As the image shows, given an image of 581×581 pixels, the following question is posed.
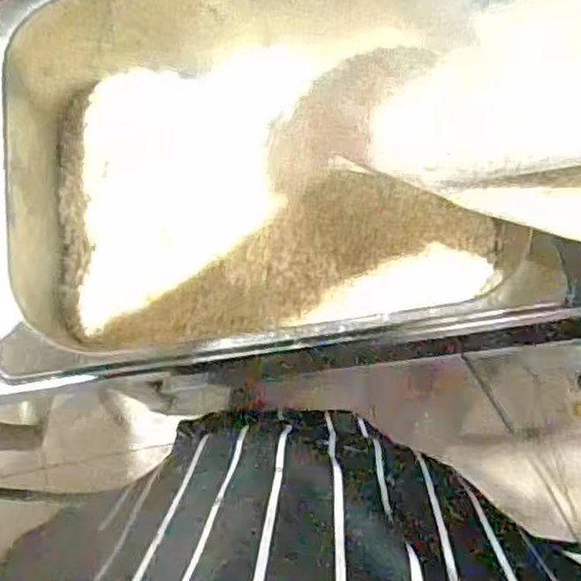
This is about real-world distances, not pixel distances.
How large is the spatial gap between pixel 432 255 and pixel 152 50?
0.26 m

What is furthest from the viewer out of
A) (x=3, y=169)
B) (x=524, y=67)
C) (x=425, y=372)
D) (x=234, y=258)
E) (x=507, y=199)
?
(x=425, y=372)

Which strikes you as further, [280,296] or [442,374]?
[442,374]

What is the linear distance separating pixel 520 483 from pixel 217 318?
40.67 inches

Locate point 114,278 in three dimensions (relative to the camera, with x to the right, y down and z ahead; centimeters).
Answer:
(-12.2, -0.8, 46.6)

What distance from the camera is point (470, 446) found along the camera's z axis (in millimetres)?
1296

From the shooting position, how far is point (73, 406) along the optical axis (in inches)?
52.22

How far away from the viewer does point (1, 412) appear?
1.25 m

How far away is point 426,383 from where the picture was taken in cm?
127.6

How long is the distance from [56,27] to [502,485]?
1.15 metres

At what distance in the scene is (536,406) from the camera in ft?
4.30

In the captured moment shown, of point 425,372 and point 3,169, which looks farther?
point 425,372

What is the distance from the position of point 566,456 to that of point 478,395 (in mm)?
196

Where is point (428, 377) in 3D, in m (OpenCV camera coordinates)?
(0.253, 0.159, 1.275)

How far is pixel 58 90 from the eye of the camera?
1.572 feet

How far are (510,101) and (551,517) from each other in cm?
116.4

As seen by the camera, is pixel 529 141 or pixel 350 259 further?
pixel 350 259

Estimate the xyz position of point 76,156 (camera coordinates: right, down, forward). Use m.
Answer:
(-0.160, -0.100, 0.495)

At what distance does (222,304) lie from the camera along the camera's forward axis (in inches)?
17.26

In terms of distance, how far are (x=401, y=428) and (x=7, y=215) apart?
99.6cm

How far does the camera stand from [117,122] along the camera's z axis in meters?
0.51

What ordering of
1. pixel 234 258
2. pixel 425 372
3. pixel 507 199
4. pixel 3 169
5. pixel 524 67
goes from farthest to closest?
1. pixel 425 372
2. pixel 234 258
3. pixel 3 169
4. pixel 507 199
5. pixel 524 67

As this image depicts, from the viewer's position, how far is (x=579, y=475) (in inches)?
50.31
